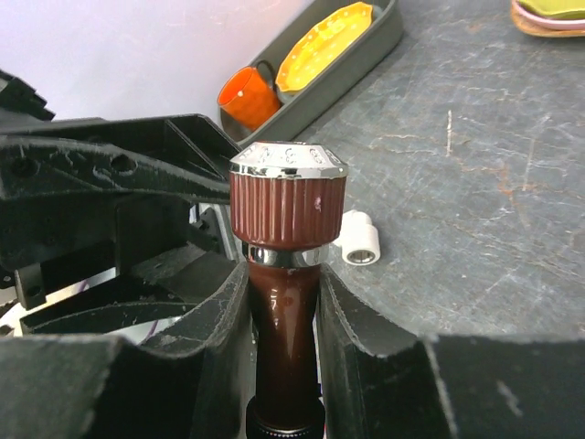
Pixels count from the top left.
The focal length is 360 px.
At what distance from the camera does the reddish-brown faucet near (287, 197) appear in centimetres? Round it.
10
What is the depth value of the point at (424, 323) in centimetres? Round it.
31
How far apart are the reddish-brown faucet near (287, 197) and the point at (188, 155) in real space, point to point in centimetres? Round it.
9
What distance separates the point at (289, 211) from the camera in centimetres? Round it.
10
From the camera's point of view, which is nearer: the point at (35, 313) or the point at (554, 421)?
point at (554, 421)
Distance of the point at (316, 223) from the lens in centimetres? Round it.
11
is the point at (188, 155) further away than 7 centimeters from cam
Yes.
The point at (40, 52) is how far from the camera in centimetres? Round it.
60
